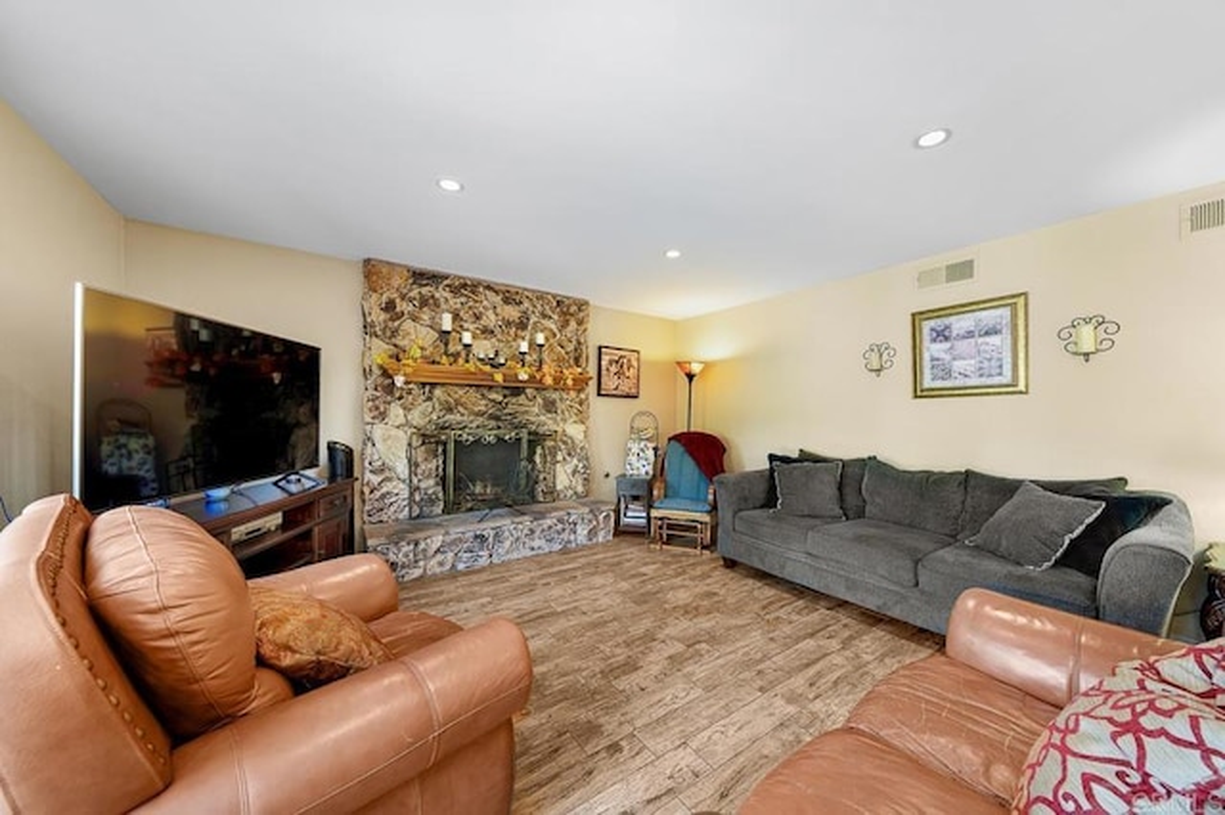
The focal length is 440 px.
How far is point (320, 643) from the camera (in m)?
1.06
